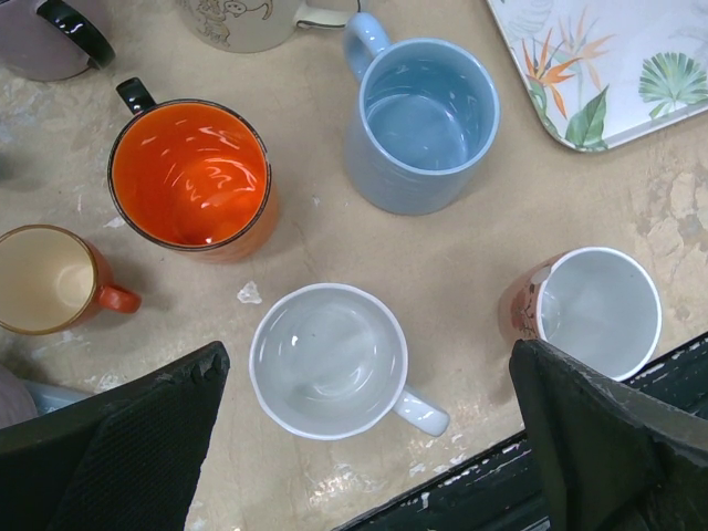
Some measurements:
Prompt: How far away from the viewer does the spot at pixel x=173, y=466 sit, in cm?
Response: 11.8 cm.

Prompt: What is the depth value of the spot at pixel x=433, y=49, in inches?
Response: 11.9 in.

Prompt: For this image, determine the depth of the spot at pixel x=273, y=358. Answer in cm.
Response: 32.5 cm.

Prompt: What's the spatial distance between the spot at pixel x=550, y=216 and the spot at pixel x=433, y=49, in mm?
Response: 166 mm.

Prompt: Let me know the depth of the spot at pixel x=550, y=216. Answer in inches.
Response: 14.8 in.

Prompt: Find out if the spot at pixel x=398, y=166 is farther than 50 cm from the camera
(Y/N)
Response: N.

